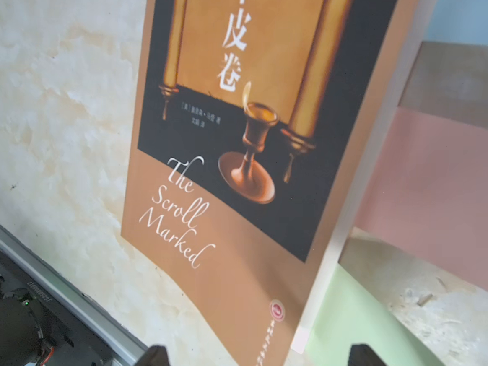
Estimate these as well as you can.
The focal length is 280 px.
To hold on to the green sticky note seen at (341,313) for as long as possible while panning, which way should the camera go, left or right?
right
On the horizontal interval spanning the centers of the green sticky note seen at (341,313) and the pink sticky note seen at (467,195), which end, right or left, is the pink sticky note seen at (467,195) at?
right
